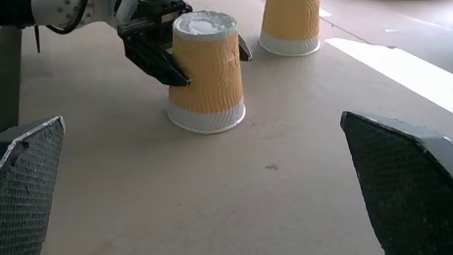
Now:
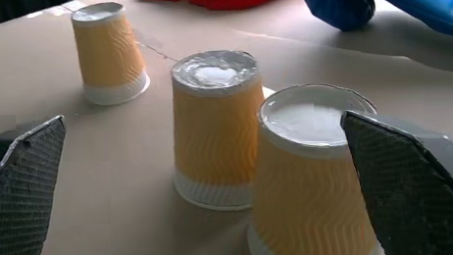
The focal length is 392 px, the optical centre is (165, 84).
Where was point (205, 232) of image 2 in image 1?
hidden
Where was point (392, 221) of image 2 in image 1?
on the gripper
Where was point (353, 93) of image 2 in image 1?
out of view
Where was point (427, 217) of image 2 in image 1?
on the gripper
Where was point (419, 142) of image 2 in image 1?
on the gripper
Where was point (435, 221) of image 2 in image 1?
on the gripper
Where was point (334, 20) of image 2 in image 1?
out of view
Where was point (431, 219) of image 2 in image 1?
on the gripper
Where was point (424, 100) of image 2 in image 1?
out of view
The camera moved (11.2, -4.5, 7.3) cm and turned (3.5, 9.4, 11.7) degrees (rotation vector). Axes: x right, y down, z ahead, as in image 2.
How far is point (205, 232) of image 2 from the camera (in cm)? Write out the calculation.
Same point in image 1: hidden, so can't triangulate
Estimated depth ≈ 23.2 cm
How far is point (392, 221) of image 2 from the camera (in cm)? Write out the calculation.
Same point in image 1: it moves with the camera, so can't triangulate
Estimated depth ≈ 7.9 cm
